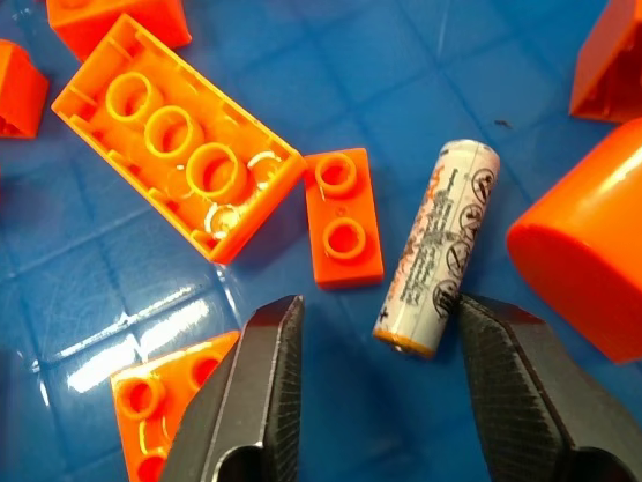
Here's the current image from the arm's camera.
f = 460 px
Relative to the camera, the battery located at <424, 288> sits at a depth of 10.1 cm.
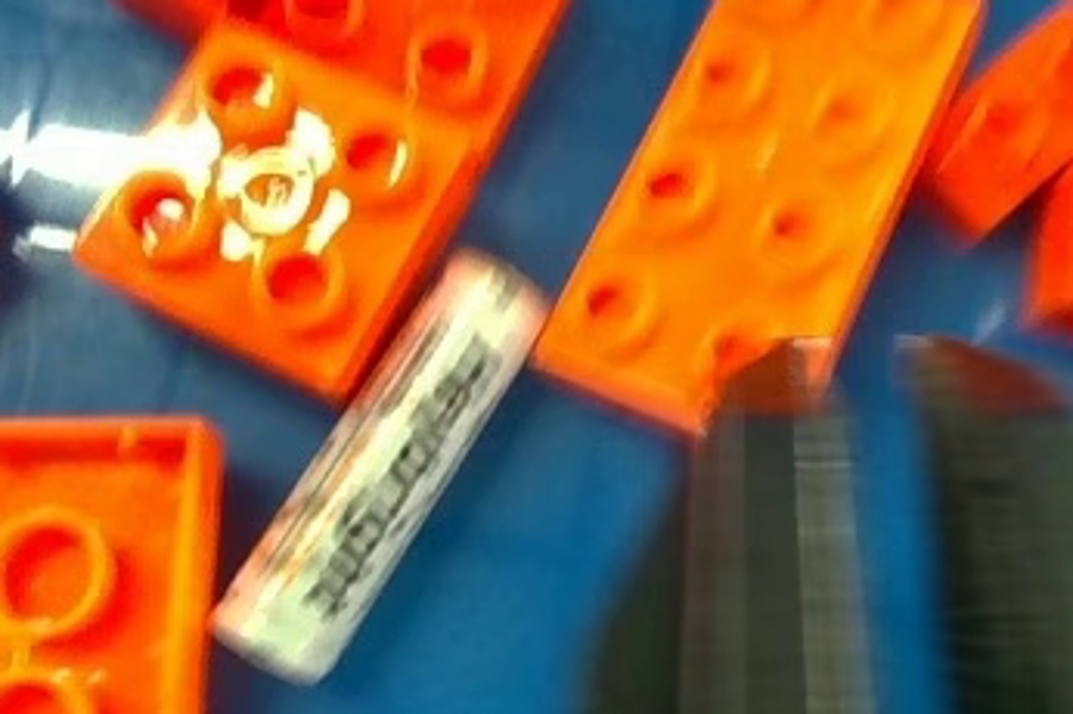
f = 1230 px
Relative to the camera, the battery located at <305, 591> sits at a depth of 12.5 cm.
